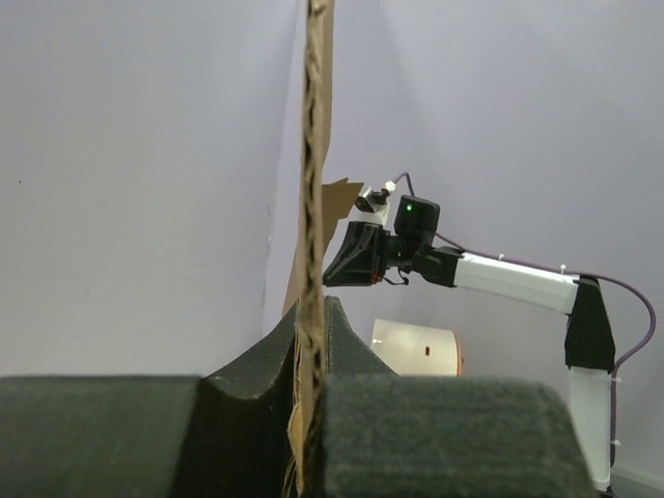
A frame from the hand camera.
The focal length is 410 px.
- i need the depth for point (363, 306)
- about 1051 mm
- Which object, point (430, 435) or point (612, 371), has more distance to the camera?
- point (612, 371)
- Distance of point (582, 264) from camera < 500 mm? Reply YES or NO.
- NO
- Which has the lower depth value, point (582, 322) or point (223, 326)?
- point (582, 322)
